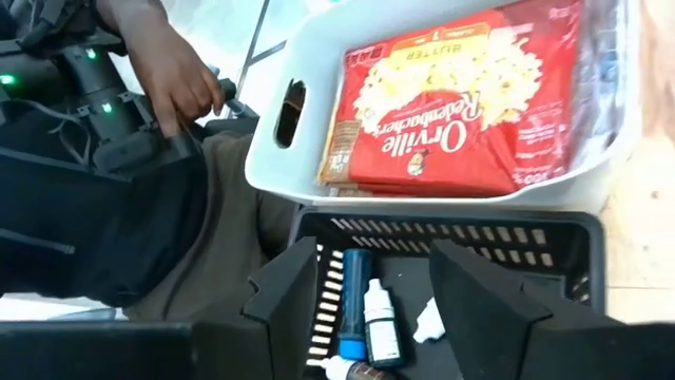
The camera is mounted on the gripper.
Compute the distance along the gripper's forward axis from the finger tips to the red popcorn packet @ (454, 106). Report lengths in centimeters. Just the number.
9.5
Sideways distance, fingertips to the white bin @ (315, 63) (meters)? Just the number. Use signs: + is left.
0.029
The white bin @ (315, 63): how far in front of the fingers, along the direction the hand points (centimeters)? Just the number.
18.6
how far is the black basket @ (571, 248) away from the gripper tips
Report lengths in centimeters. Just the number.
9.3
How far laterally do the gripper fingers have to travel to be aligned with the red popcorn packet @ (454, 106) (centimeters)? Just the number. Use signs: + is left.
-5.2
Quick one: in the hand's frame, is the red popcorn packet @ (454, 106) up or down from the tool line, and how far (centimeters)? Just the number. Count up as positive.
3.4
